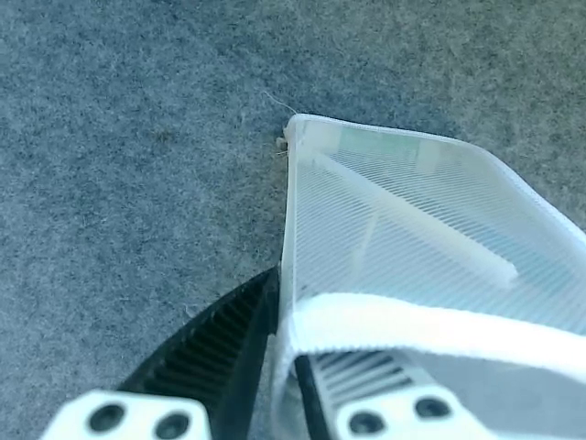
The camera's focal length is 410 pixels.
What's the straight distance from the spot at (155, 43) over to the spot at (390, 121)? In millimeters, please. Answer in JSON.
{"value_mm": 158}

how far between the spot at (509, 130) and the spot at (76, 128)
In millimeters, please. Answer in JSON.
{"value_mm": 278}

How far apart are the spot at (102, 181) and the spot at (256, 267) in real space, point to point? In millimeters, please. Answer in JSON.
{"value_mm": 112}

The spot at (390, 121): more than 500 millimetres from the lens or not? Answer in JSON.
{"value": false}

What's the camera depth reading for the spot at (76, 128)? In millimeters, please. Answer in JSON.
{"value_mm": 262}

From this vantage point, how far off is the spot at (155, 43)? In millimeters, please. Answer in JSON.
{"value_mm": 264}

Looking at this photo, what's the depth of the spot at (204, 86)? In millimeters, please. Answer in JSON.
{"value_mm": 265}

